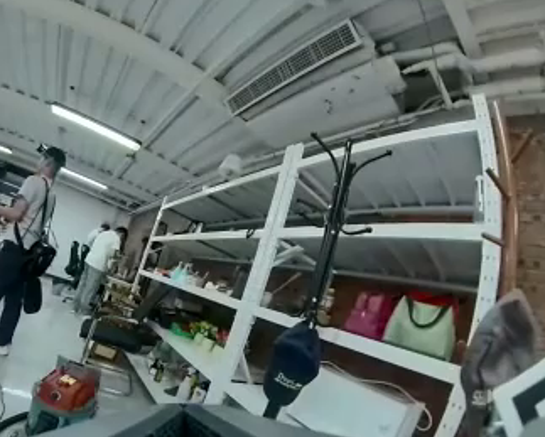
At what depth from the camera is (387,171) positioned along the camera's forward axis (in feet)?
4.562

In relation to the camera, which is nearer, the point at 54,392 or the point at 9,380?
the point at 54,392

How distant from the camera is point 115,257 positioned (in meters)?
3.465

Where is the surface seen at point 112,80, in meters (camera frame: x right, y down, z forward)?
(-1.659, -1.691, 2.453)

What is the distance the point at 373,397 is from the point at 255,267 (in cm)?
84.4

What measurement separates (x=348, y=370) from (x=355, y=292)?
0.478 metres

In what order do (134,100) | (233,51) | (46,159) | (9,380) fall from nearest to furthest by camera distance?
(9,380) → (46,159) → (233,51) → (134,100)

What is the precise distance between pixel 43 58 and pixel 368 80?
3.236 m

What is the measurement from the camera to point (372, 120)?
2.063 m

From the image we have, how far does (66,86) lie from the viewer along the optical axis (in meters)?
2.501

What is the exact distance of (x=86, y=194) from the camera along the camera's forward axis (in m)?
4.896

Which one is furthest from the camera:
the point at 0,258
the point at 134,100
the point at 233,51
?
the point at 134,100

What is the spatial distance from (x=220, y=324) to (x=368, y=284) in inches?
55.37

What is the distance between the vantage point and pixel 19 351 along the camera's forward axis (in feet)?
3.907

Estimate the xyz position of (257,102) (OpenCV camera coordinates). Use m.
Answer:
(-0.087, -0.982, 2.185)

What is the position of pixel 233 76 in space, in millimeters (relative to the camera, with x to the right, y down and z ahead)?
(-290, -1347, 2368)

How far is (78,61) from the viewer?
2.144 meters

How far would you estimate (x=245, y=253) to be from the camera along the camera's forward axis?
2281 mm

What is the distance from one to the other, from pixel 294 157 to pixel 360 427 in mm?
1394

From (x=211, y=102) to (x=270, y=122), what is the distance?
601mm

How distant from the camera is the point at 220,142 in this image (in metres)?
3.437

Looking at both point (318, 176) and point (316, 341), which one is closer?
point (316, 341)

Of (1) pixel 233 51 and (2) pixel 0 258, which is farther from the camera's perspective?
(1) pixel 233 51
